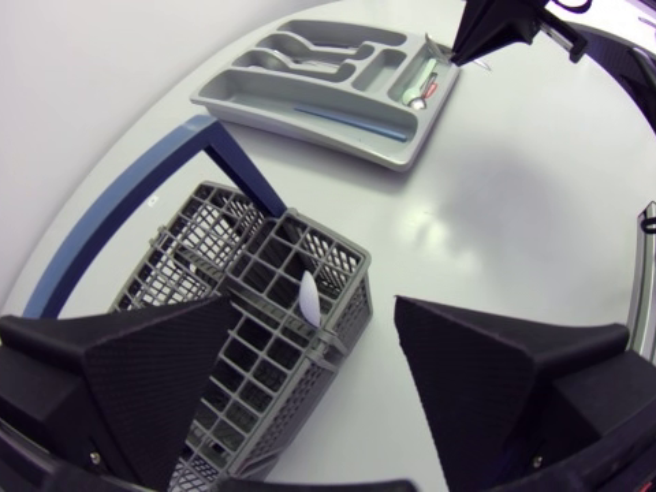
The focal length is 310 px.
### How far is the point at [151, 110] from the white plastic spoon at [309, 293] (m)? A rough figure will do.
0.63 m

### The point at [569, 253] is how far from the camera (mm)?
255 mm

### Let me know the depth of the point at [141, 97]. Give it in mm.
534 mm

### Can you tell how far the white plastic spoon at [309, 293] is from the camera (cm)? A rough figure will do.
14 cm

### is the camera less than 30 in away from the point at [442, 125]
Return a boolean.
true

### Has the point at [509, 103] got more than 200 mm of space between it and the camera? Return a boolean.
true

